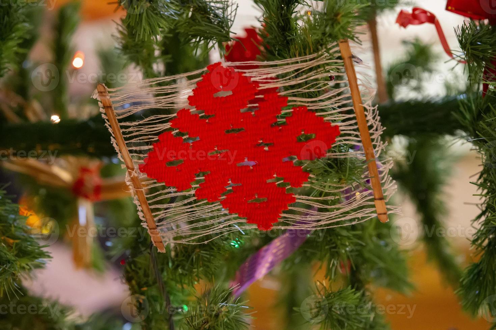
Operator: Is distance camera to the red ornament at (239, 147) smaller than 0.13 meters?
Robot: No
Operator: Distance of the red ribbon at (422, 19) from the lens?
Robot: 0.298 meters
